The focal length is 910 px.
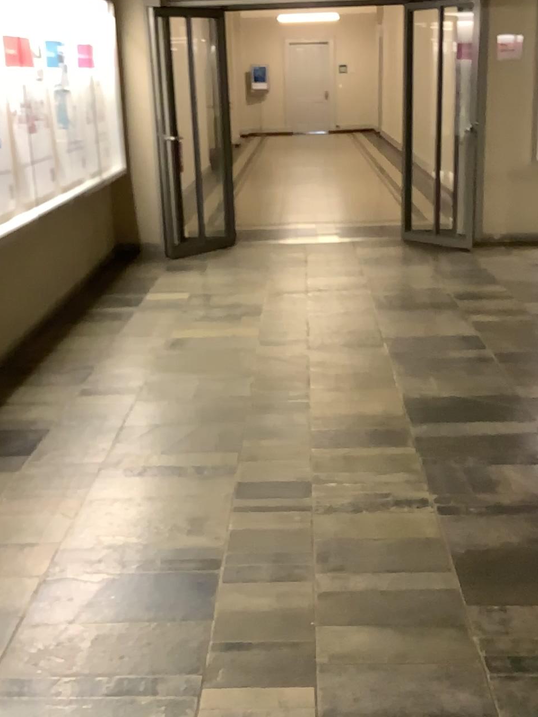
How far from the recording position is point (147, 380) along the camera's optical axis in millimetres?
4872

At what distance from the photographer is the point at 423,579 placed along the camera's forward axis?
292cm

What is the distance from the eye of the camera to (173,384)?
480cm

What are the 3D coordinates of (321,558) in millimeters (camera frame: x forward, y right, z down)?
(3070, 177, 669)

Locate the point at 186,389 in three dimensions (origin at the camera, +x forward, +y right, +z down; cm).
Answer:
(473, -43, 16)

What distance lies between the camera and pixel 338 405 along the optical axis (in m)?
4.42

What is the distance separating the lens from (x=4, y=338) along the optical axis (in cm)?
501

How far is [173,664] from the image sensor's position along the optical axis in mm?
2555

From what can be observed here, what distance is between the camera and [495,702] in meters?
2.35

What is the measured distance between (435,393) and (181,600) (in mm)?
2093

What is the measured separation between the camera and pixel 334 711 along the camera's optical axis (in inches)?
92.4

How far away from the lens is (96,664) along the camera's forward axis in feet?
8.43

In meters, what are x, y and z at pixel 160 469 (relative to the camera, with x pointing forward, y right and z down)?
(3.81, -0.45, 0.46)
